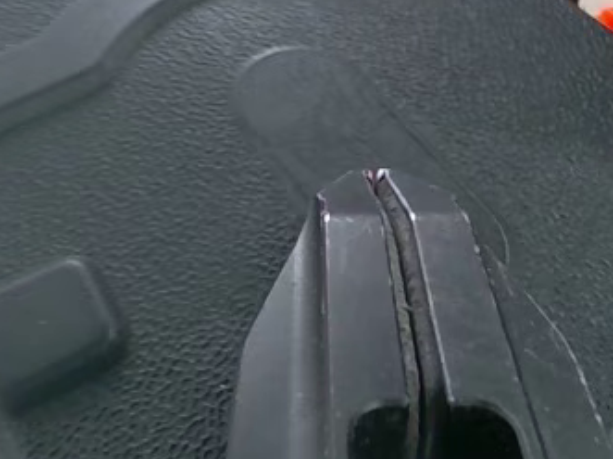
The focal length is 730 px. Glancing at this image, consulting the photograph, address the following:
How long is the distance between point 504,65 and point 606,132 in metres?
0.022

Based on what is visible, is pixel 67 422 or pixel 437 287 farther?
pixel 67 422

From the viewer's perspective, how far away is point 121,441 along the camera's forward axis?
0.100 m

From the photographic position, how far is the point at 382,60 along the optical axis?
0.446ft

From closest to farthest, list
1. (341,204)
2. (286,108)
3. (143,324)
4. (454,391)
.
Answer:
(454,391), (341,204), (143,324), (286,108)

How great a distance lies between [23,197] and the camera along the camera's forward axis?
0.122 m

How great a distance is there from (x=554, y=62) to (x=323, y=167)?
0.051m

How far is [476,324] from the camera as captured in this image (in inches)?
2.63

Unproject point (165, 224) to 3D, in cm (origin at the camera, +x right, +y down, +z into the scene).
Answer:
(-2.2, -0.1, 11.5)

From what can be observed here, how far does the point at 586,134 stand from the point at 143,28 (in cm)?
8.5

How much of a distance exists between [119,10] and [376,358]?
0.353ft

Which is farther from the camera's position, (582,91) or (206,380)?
(582,91)

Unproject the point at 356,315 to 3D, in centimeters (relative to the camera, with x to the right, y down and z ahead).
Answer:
(0.4, 0.8, 6.6)

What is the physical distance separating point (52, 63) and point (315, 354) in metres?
0.097

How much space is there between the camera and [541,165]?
122 millimetres

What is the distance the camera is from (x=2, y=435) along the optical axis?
0.332 feet

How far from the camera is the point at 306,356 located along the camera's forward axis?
6.6 centimetres

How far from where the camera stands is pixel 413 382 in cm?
6.2

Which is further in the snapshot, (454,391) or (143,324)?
(143,324)

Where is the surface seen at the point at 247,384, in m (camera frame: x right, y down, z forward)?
(-0.005, 0.014, 0.066)

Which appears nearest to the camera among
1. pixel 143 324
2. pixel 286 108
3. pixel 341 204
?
pixel 341 204

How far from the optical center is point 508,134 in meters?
0.126

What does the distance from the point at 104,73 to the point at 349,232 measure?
0.078 m
